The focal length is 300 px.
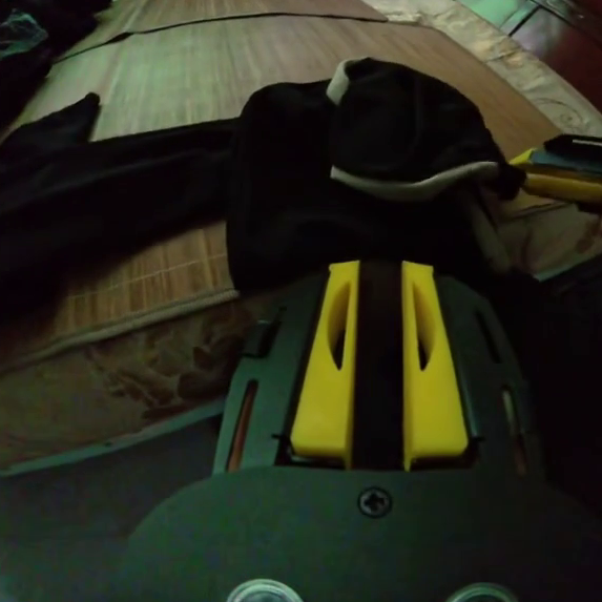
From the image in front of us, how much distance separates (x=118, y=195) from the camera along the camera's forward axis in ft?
1.155

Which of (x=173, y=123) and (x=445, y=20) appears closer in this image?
(x=173, y=123)

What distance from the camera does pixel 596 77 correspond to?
0.452 meters

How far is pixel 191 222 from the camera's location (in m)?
0.355

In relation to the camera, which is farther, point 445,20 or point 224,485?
point 445,20

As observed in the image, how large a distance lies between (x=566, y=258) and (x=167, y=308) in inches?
30.97

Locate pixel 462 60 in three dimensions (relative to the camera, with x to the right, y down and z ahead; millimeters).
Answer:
(486, -793, 663)

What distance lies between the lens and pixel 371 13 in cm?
77.4

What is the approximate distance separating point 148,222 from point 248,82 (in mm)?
378

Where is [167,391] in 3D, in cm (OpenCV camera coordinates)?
(-16.9, 11.2, 35.1)

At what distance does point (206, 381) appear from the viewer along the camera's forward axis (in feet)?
1.193

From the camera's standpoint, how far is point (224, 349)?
345mm

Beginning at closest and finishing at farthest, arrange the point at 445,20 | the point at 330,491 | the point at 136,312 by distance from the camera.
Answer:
the point at 330,491, the point at 136,312, the point at 445,20

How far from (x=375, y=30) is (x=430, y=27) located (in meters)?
0.356

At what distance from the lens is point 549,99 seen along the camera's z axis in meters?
0.568

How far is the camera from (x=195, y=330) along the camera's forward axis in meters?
0.323

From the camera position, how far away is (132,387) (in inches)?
13.07

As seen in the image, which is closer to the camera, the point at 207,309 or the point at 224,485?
the point at 224,485

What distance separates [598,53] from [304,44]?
101.2cm

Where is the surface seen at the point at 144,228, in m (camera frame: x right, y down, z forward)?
(-0.199, -0.084, 0.345)

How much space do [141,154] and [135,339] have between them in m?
0.254

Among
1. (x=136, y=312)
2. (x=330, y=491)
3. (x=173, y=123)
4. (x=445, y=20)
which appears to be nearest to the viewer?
(x=330, y=491)

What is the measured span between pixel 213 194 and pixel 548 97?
3.425ft
